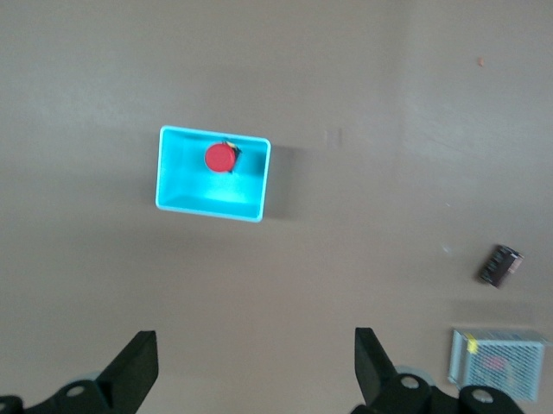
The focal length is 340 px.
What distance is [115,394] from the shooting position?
113mm

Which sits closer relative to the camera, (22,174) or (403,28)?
(403,28)

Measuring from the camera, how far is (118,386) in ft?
0.376

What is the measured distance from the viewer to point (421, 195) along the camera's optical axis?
19.83 inches

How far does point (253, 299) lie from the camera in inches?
21.37

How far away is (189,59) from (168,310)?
393 mm

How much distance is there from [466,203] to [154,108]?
489 mm

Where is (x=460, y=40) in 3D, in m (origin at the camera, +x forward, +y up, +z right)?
(0.463, 0.239, 0.254)

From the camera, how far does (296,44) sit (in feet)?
1.547

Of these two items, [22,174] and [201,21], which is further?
[22,174]

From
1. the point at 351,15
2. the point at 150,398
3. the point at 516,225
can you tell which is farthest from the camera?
the point at 150,398

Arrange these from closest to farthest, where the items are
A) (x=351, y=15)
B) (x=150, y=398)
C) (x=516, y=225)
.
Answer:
1. (x=351, y=15)
2. (x=516, y=225)
3. (x=150, y=398)

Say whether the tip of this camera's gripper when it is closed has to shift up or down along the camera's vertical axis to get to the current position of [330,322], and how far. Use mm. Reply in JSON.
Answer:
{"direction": "down", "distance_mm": 120}

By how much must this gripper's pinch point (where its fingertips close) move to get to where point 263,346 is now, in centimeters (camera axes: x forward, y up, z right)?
(39.3, -16.4, -1.5)

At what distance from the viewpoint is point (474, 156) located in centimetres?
49.1

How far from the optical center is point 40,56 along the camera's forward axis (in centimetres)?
48.5

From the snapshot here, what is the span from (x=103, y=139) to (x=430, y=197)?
50.3 cm

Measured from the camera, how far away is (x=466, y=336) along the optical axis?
1.714 ft

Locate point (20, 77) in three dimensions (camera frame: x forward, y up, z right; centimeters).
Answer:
(49.1, 19.8, -38.3)

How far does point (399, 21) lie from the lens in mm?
461

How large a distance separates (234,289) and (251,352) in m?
0.115

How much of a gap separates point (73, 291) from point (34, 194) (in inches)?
6.58

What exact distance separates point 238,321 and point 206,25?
1.489ft

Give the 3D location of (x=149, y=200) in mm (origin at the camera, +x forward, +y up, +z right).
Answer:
(519, 16, -201)

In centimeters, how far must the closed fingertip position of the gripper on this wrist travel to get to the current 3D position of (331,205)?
36.5

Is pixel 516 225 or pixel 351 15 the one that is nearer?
pixel 351 15

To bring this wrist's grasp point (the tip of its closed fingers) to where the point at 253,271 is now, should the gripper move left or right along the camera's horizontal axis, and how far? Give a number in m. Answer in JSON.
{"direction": "left", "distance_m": 0.030}
